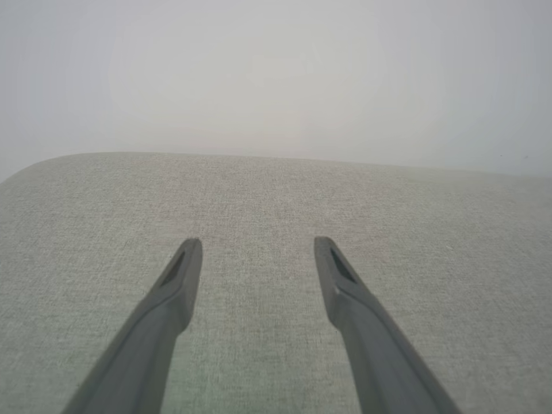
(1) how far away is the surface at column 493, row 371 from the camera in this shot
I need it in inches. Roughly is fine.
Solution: approximately 6 in
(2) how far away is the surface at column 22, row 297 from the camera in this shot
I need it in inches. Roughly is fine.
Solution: approximately 7 in
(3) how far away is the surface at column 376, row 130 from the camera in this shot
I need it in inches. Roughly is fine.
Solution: approximately 22 in
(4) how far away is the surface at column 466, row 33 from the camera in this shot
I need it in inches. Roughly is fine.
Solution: approximately 18 in
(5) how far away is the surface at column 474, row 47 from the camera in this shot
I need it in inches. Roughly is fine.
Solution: approximately 19 in
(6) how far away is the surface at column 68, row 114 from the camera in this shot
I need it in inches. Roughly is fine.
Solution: approximately 19 in
